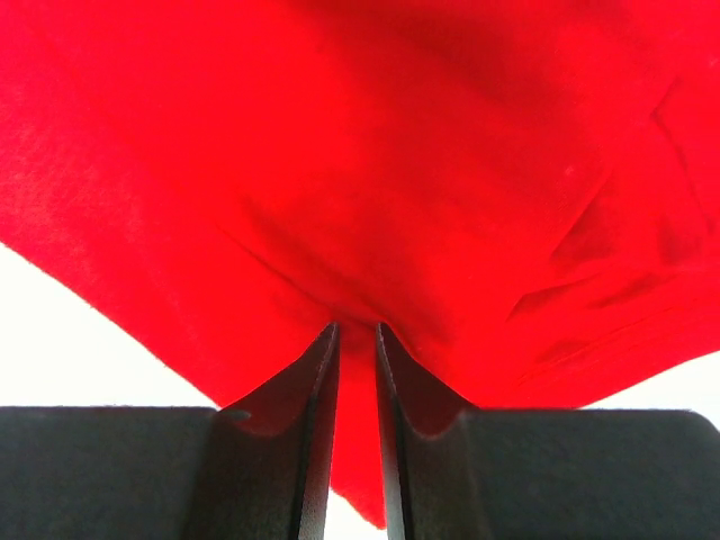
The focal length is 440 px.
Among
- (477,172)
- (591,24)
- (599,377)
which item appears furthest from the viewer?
(599,377)

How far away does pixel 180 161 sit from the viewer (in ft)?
0.433

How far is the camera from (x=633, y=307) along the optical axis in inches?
5.50

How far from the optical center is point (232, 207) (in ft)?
0.451

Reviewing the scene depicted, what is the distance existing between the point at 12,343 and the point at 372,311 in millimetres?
164

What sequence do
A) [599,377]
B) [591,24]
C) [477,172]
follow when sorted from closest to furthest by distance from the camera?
[591,24], [477,172], [599,377]

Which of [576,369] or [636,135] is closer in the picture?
[636,135]

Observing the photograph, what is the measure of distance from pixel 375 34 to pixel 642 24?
0.196ft

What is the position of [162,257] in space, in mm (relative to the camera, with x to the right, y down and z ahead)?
(-68, -6, 151)

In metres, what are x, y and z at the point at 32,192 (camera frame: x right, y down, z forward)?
(-0.107, -0.027, 0.143)

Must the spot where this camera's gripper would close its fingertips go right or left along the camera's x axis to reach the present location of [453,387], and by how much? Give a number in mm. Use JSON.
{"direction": "right", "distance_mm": 36}

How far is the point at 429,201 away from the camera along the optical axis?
12.9 cm

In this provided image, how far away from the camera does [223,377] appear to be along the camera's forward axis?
17.5 cm

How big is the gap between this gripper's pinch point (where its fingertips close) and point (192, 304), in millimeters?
60

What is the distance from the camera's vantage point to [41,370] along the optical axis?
201mm

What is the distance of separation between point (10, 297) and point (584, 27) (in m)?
0.218

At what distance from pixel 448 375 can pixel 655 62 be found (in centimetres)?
11.1

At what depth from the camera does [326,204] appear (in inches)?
5.15

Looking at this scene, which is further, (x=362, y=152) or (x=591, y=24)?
(x=362, y=152)

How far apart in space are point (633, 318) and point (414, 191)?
8.4 centimetres

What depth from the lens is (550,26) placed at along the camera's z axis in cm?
9.9

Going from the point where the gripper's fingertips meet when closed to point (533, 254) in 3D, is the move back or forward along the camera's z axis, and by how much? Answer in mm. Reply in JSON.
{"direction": "back", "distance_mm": 19}

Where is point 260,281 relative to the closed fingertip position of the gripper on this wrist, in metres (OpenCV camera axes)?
(-0.033, -0.017, 0.004)

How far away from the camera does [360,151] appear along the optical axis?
12.3cm

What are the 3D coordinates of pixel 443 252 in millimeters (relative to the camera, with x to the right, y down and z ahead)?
(25, -7, 135)

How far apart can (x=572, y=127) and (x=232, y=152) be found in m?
0.093

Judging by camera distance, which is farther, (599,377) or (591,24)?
(599,377)
